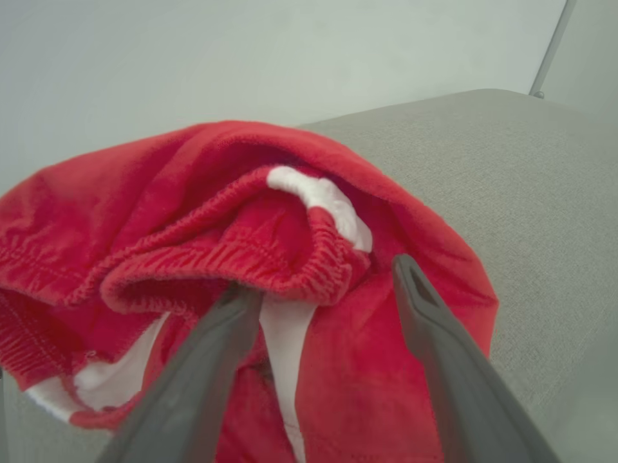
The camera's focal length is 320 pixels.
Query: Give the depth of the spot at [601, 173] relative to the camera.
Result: The spot at [601, 173] sits about 43.1 centimeters away.
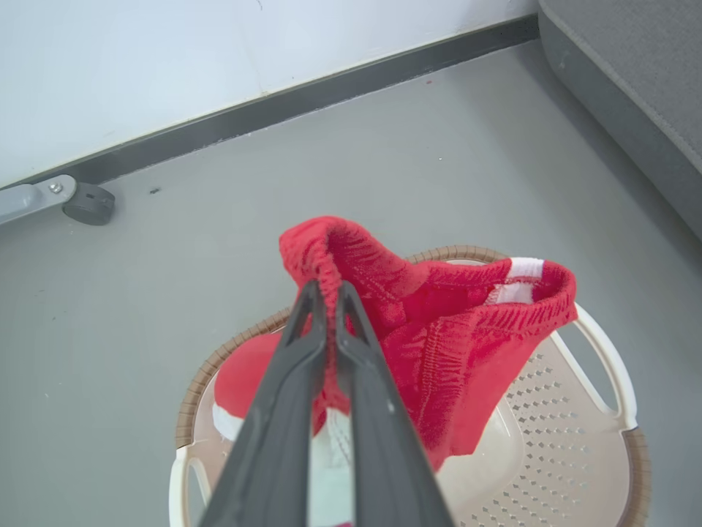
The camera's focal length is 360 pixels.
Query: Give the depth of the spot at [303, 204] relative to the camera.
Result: The spot at [303, 204] sits about 45.3 centimeters away.
